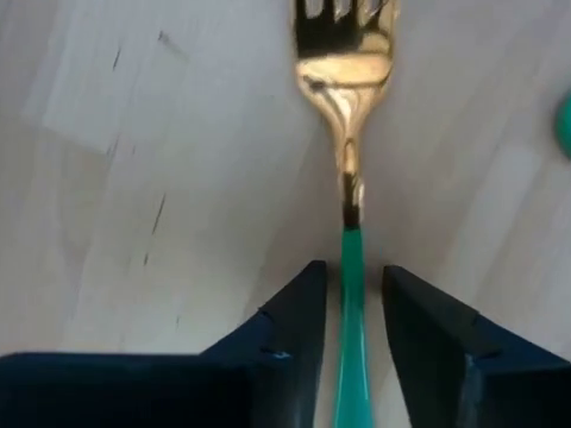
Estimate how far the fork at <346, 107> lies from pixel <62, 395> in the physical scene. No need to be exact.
Roughly 8 cm.
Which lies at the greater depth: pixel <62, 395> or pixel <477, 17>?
Pixel <477, 17> sits farther back.
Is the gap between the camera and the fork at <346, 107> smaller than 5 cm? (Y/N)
N
